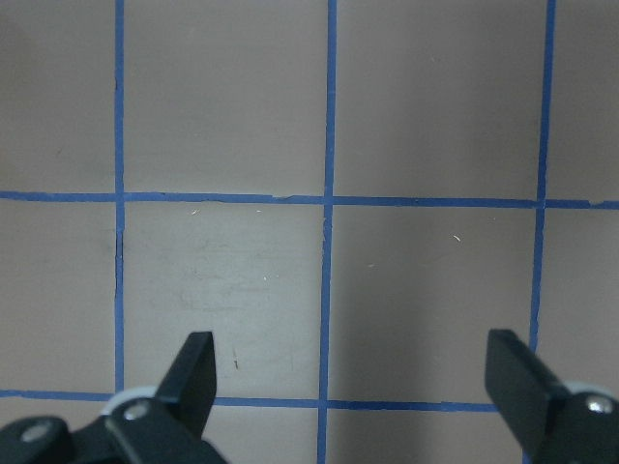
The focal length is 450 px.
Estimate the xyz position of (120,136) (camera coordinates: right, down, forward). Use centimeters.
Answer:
(-22.2, -10.6, 50.9)

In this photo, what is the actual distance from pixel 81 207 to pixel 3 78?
0.555 feet

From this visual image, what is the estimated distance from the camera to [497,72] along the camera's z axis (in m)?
0.498

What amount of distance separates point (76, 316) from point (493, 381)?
0.509 m

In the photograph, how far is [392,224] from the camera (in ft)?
1.670

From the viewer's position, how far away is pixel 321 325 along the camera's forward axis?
517mm

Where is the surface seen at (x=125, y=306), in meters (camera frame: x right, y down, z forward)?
(-0.221, 0.088, 0.519)

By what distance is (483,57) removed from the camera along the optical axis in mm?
498

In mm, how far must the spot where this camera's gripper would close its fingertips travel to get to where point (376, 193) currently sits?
361

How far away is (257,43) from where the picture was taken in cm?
50.1

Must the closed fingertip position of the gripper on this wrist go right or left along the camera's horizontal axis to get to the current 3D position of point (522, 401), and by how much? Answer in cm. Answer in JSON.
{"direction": "right", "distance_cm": 4.2}

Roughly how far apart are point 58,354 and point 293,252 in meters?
0.298

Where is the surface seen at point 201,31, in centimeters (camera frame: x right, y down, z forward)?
(-12.8, -22.1, 50.1)

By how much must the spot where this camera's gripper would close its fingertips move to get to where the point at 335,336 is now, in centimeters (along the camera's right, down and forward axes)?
(0.9, 8.3, 35.8)

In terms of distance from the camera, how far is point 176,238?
1.686 feet

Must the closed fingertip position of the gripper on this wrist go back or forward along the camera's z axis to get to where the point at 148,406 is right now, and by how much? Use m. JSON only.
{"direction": "back", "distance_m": 0.058}

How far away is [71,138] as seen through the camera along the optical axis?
1.673ft

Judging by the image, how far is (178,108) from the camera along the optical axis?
0.506 m

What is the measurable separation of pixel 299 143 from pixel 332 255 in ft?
0.431

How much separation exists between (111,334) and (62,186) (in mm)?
179

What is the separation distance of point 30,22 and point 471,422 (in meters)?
0.675

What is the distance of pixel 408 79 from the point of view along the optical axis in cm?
50.0
